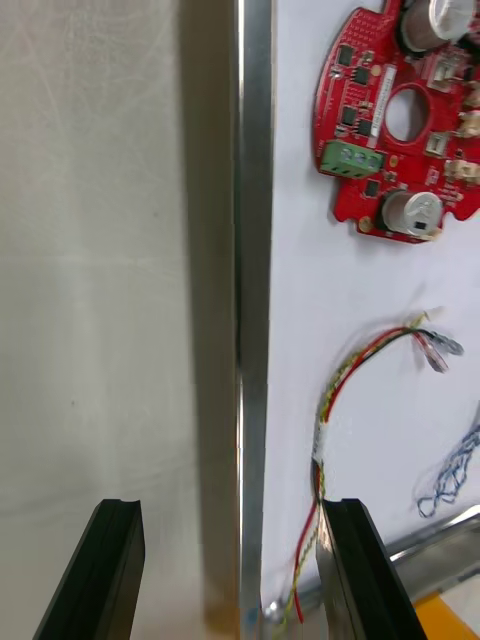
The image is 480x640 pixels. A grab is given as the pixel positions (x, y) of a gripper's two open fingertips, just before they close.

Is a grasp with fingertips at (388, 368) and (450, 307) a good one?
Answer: No

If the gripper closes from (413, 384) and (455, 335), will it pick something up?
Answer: Yes

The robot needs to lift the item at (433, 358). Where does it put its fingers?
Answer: [[404, 390], [461, 328]]

